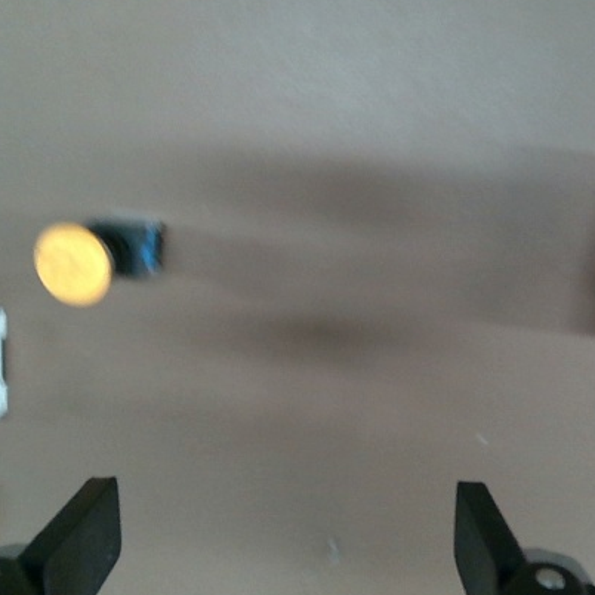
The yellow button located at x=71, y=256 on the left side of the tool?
Yes.
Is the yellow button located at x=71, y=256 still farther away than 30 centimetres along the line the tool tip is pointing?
No.
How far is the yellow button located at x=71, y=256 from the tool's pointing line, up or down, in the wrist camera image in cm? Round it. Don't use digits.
Six centimetres up.
